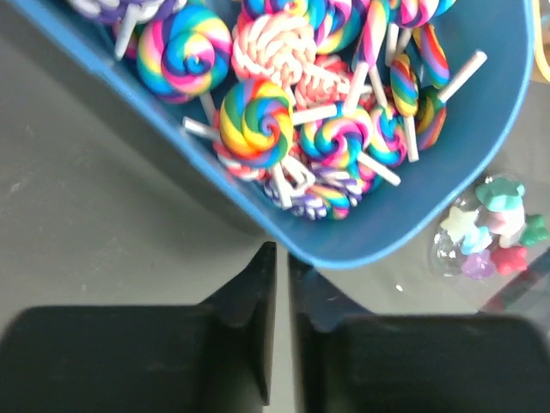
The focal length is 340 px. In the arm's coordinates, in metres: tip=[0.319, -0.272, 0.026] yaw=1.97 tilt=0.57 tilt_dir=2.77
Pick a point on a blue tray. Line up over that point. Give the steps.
Blue tray: at (482, 112)
Going straight down, the gripper lands at: (273, 239)
Gap right in the image ≈ 0.069 m
Gap up in the image ≈ 0.060 m
Image right, in the arm's axes = (cos(yaw), sin(yaw)) = (cos(1.97), sin(1.97)) = (-0.389, 0.921)
Image up, in the arm's axes = (-sin(yaw), cos(yaw)) = (-0.921, -0.389)
Move = gap right * image right + gap up * image up = 0.069 * (-0.389, 0.921) + 0.060 * (-0.921, -0.389) = (-0.082, 0.040) m
New position = tip + move = (0.319, -0.272) + (-0.082, 0.040) = (0.237, -0.232) m
Distance to move = sqrt((-0.082)^2 + 0.040^2) = 0.091 m
Lined up already (within 0.02 m)? 0.091 >= 0.02, so no
